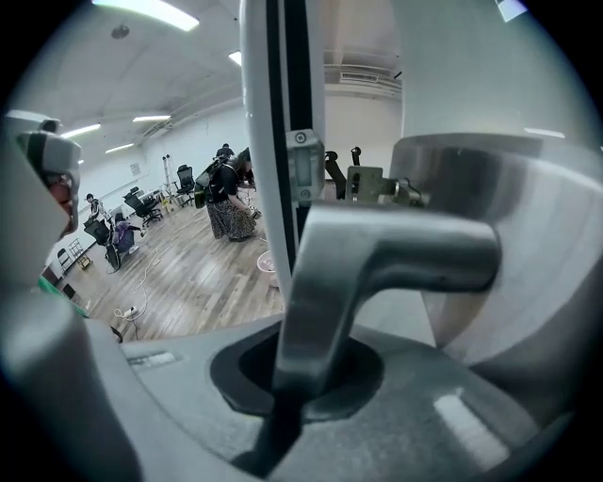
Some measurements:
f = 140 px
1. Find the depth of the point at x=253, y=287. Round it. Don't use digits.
one hundred seventeen centimetres
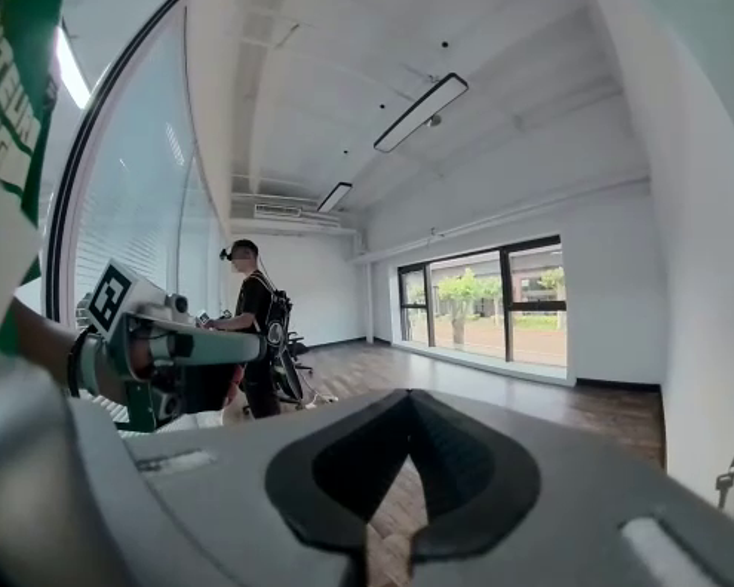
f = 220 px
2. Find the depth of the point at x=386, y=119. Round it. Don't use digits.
two hundred thirty-three centimetres
